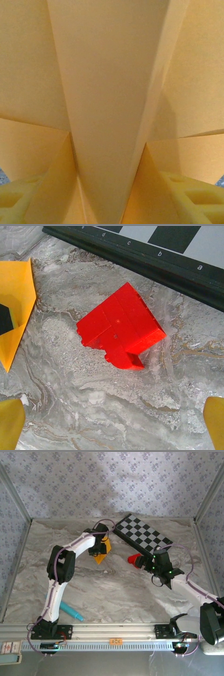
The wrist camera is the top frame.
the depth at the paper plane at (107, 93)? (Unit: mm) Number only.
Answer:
69
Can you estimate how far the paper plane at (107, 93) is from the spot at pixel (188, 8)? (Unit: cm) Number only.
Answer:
4.5
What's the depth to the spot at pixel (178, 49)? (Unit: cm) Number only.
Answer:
7.3
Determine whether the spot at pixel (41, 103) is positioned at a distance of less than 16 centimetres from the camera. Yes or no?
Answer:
yes
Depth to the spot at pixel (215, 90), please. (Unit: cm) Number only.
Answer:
7.8
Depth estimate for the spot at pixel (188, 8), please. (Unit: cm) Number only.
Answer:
7.1
